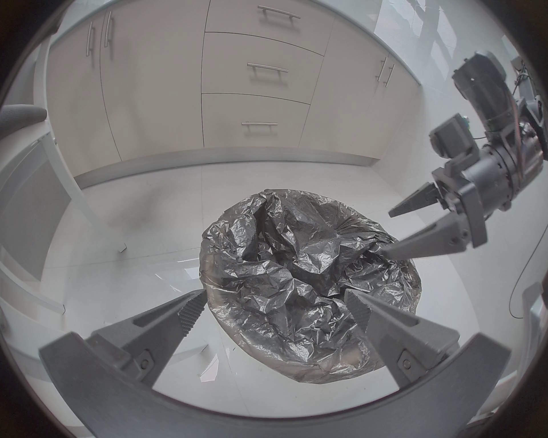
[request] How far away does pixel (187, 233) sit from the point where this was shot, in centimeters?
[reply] The depth is 42.4 cm.
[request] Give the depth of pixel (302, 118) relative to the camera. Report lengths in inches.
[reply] Approximately 23.2 in.
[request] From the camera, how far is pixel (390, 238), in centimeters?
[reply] Approximately 18.7 cm.
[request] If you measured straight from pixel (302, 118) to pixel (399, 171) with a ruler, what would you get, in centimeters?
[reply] The distance is about 85.5 cm.
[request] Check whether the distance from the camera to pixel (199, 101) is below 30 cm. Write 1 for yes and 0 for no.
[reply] 0
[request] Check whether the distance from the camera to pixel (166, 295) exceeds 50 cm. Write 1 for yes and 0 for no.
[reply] 0
